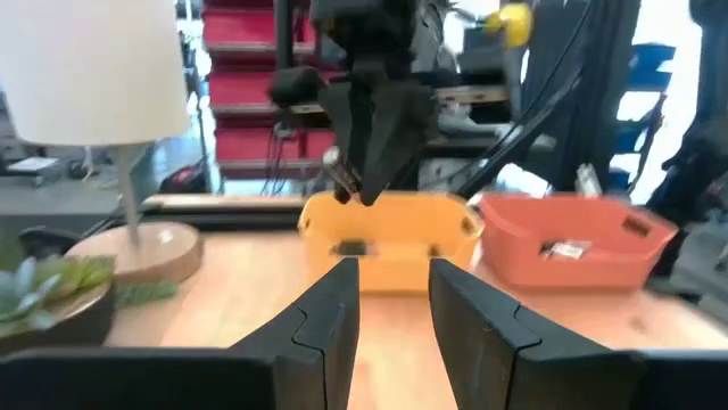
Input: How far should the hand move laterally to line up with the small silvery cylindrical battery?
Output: left by 2.9cm
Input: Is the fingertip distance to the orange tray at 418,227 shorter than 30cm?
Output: no
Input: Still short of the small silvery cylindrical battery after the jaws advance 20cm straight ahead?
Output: no
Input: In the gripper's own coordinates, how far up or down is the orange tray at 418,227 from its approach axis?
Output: down by 14.6cm
